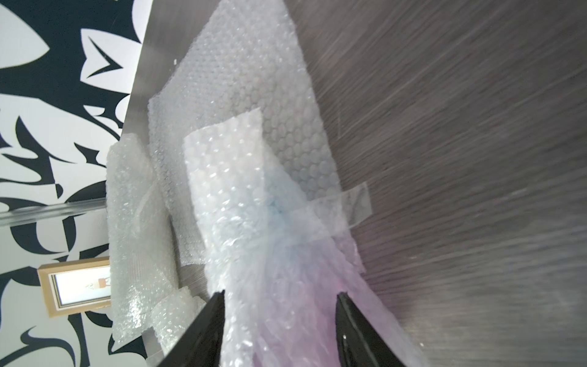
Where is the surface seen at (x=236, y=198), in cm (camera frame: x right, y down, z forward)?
(-2.7, 0.7, 11.8)

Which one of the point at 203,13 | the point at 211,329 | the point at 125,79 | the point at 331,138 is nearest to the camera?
the point at 211,329

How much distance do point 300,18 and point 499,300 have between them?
20.0 cm

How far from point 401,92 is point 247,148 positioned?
94 mm

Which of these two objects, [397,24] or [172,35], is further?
[172,35]

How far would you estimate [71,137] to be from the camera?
0.500 m

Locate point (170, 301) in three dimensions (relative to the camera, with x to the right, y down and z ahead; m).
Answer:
(-0.163, 0.158, 0.299)

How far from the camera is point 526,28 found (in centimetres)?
8.6

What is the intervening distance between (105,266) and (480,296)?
0.787m

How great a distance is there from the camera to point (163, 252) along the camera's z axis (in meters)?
0.341

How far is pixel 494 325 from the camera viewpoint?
105 millimetres

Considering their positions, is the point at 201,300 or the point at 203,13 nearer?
the point at 203,13

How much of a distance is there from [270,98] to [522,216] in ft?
0.548

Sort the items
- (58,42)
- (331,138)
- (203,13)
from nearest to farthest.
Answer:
1. (331,138)
2. (203,13)
3. (58,42)

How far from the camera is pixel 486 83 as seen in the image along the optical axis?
95 mm

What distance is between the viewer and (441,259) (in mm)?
116

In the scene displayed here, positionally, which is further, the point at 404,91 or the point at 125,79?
the point at 125,79

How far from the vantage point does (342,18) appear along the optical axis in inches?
5.25

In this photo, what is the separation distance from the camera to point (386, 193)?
0.427 feet

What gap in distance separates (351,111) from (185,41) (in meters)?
0.252

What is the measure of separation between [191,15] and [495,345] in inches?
14.79

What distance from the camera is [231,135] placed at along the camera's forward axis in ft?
0.423

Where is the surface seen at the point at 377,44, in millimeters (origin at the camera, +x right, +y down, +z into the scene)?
(57, -78, 122)
